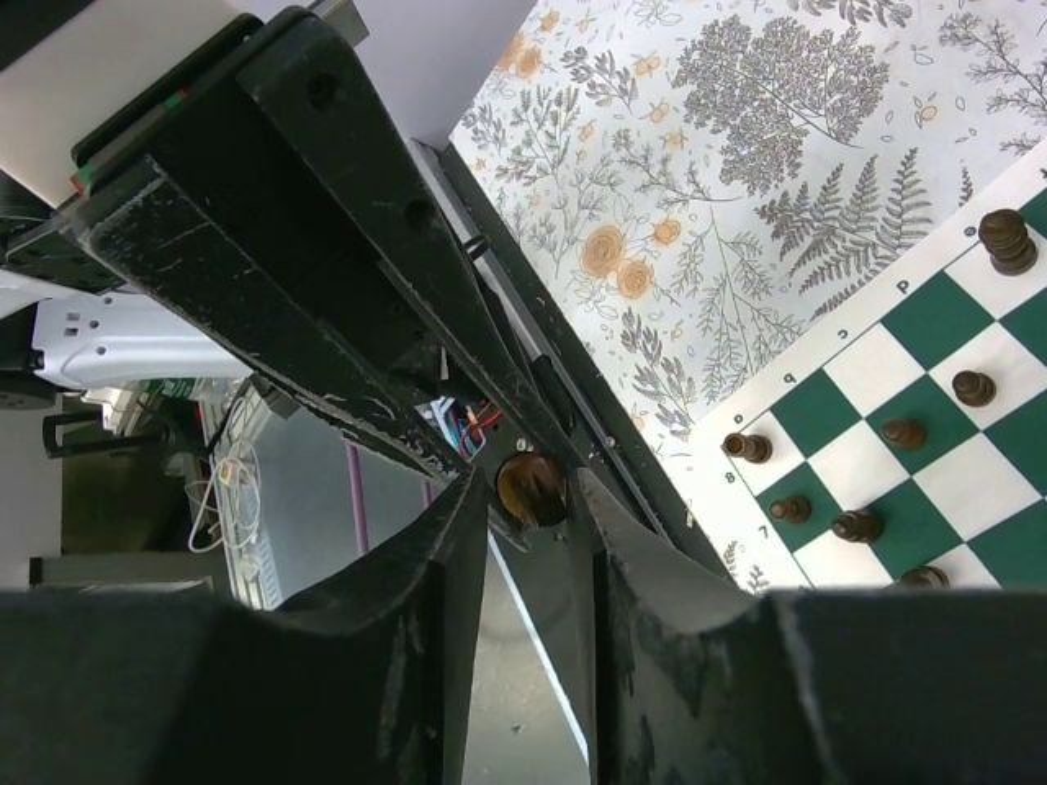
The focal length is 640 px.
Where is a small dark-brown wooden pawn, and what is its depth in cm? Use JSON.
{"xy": [859, 524], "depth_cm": 31.5}
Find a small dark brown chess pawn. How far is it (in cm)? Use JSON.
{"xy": [743, 448], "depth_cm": 36.1}
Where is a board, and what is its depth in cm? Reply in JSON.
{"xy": [957, 502], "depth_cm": 30.1}
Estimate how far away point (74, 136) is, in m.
0.13
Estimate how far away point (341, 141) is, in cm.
13.5
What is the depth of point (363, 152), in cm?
13.8
